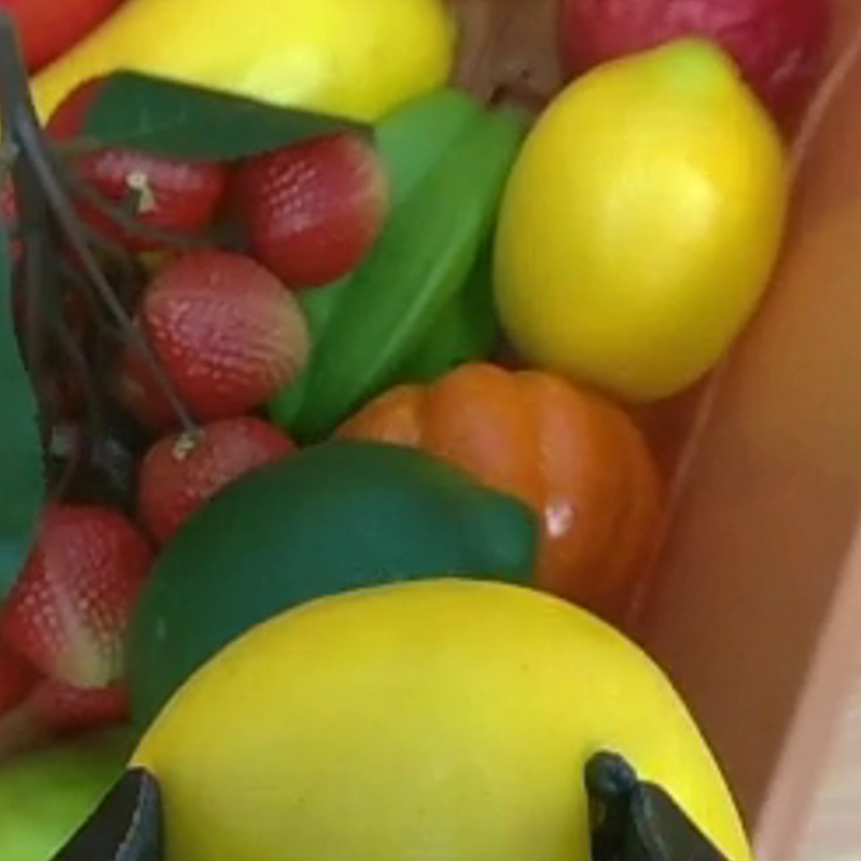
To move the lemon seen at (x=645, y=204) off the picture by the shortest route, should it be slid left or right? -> right
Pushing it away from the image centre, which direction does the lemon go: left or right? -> right
